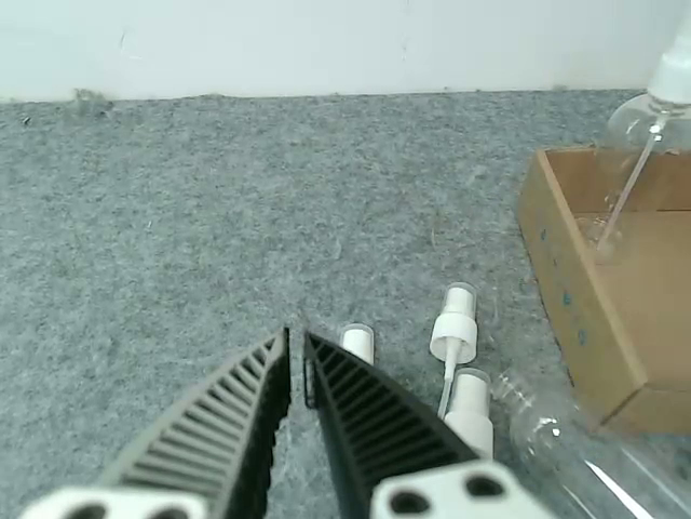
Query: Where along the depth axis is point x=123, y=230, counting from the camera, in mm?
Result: 280 millimeters
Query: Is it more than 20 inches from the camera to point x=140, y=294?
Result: No
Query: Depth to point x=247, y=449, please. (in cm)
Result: 8.8 centimeters
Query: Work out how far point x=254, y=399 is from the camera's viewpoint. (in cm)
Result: 10.1 centimeters
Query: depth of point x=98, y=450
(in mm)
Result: 210 millimeters
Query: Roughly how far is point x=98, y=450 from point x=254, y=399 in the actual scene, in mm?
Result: 149 millimeters
